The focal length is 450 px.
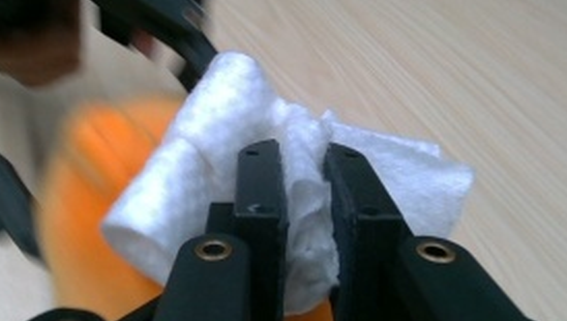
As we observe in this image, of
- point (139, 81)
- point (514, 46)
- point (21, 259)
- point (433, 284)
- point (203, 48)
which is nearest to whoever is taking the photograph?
point (433, 284)

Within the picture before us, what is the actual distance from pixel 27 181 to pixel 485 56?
1.112ft

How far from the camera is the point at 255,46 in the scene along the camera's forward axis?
335 millimetres

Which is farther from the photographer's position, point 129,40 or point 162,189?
point 129,40

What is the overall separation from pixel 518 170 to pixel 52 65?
268 millimetres

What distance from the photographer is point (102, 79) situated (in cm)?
28.9

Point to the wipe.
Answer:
(228, 166)

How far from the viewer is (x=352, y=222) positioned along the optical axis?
2.96 inches

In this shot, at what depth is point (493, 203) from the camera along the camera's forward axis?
26.7cm

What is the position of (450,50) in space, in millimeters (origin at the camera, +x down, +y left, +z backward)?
(-88, -132, -364)

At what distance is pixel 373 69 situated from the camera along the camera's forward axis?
0.335 metres

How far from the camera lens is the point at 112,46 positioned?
1.028 ft

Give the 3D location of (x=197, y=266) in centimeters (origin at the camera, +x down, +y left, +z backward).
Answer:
(1.5, 1.2, -6.4)

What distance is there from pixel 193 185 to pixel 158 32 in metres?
0.078

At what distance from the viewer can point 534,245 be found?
25.2cm

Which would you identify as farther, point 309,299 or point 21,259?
point 21,259

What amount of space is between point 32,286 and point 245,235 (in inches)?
6.63

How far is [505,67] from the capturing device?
0.360 metres
